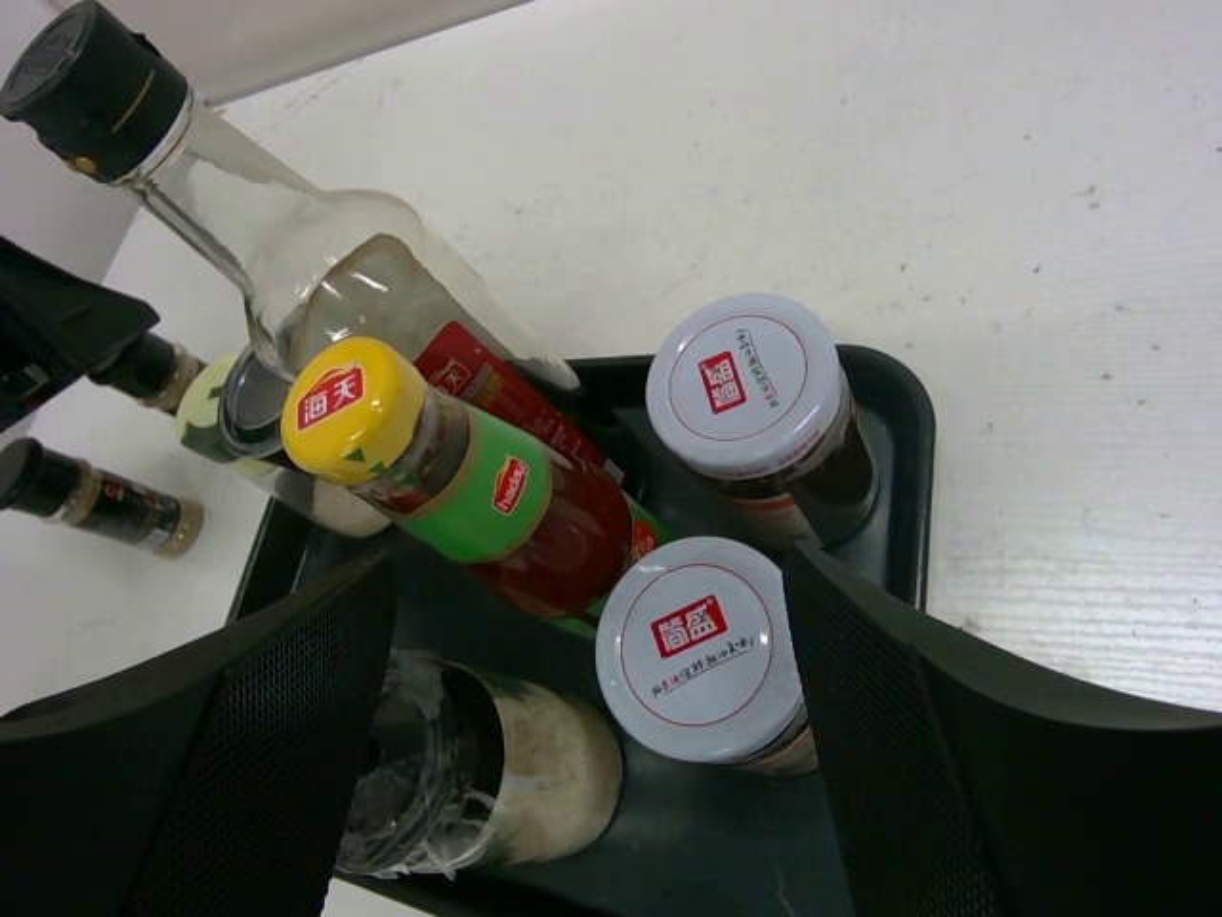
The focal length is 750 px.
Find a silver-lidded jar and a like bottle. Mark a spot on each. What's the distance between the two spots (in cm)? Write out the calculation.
Silver-lidded jar: pixel (695, 650), depth ≈ 20.6 cm
Like bottle: pixel (86, 493), depth ≈ 41.7 cm
Offset in the image plane ≈ 32.1 cm
Depth offset = 41.7 − 20.6 = 21.1 cm
Distance = √(offset in the image plane² + depth offset²) = √(32.1² + 21.1²) = 38.4 cm
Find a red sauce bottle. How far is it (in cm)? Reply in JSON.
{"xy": [514, 495], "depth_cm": 19.7}
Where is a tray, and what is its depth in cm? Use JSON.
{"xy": [898, 409], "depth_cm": 29.5}
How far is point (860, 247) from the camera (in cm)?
34.6
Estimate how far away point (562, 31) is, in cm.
51.8
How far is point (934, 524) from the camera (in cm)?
28.5
